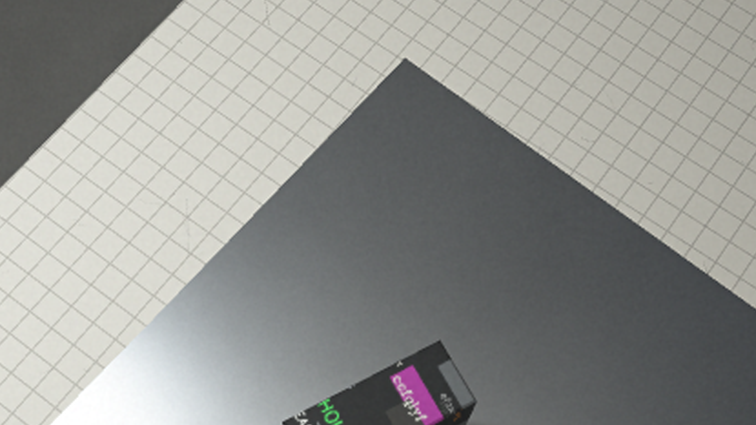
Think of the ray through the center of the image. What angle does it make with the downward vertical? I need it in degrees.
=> 26 degrees
